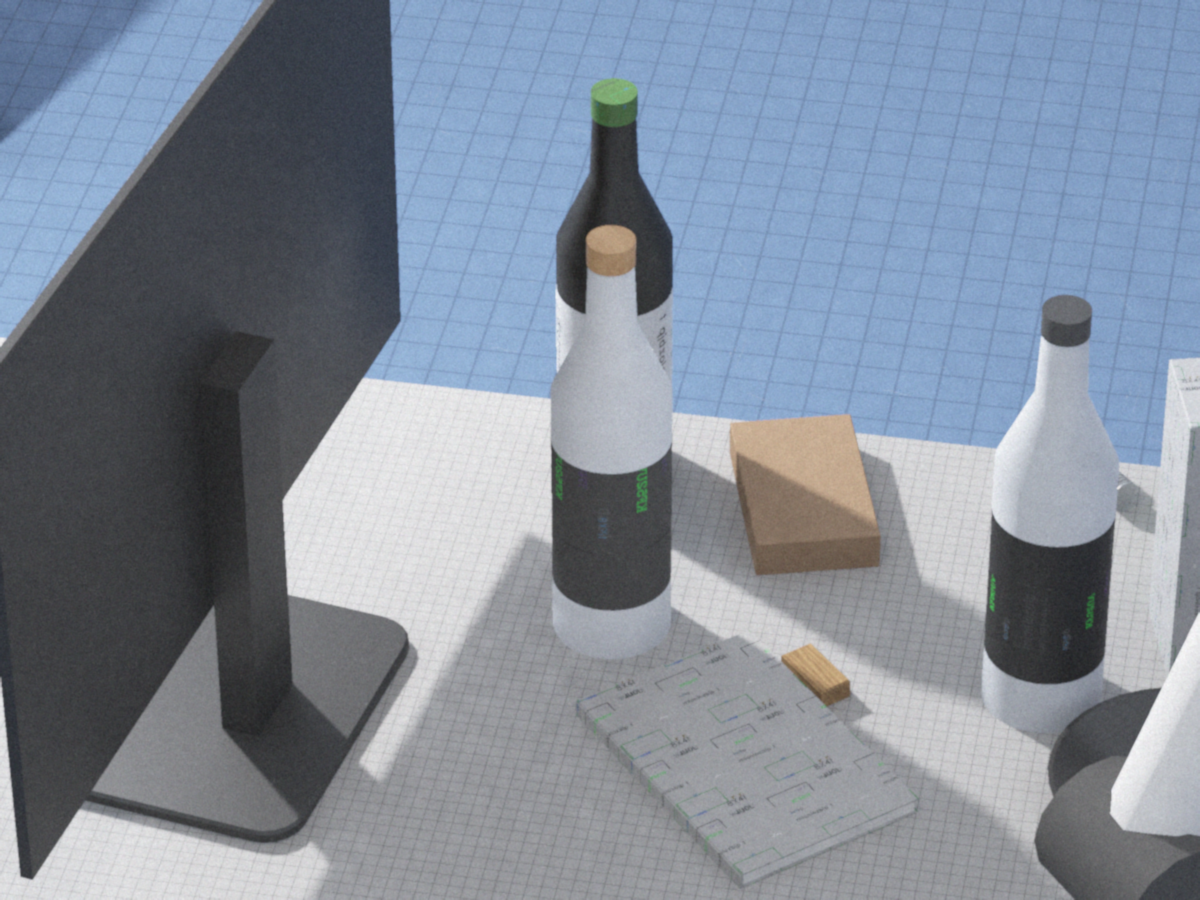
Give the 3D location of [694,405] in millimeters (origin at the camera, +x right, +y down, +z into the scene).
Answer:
(88, -41, 4681)

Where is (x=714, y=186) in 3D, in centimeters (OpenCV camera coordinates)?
(11.3, -26.0, 496.2)

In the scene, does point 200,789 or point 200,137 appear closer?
point 200,137

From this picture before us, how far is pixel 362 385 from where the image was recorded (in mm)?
3439

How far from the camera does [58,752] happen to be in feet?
9.472

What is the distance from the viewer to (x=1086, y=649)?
10.234ft

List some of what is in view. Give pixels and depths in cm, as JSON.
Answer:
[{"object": "bottle", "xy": [611, 469], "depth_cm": 311.6}, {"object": "monitor", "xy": [201, 450], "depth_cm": 300.8}]

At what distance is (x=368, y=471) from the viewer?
336.4 cm

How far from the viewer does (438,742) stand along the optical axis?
3.147m

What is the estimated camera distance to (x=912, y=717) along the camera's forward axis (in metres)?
3.164

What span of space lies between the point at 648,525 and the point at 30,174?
195.0cm

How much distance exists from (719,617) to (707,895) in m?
0.262

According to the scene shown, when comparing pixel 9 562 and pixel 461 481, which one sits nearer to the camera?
pixel 9 562

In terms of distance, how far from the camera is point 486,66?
16.839 ft

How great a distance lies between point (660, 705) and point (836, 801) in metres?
0.140

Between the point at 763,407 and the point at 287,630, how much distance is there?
1.579m

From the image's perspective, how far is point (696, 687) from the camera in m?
3.170
